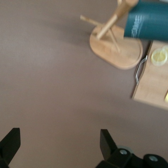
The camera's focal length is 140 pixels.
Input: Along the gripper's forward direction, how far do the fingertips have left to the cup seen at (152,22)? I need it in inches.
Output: 5.3
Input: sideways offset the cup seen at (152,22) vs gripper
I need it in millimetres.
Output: right: 184
